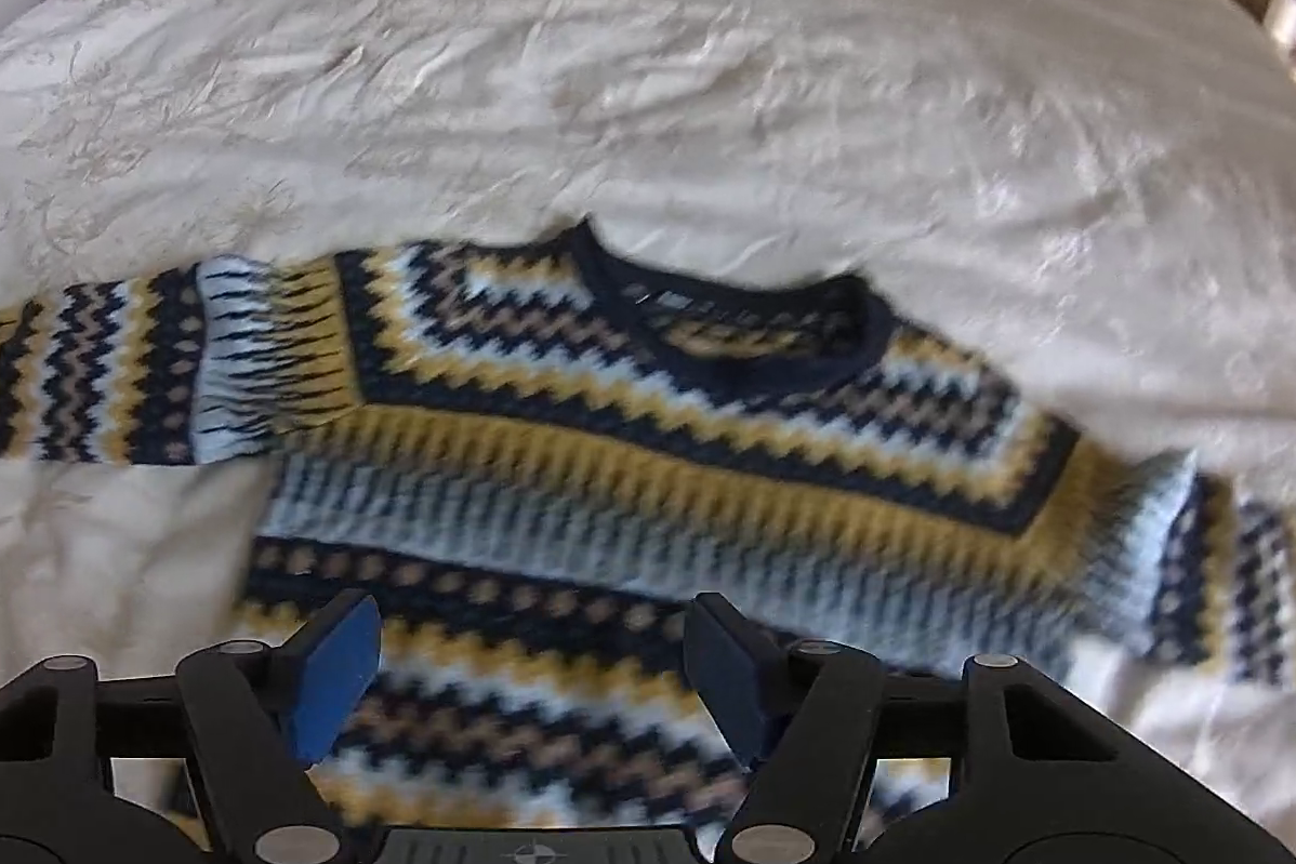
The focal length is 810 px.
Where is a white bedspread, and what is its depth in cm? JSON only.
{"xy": [785, 31], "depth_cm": 65.0}
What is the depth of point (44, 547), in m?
0.359
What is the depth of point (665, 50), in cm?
62.2
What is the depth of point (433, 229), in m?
0.478
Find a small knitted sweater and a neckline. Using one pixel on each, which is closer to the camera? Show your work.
Small knitted sweater: pixel (544, 441), depth ≈ 39.3 cm
Neckline: pixel (605, 270), depth ≈ 45.6 cm
Compare the depths: 39.3 < 45.6
Answer: small knitted sweater
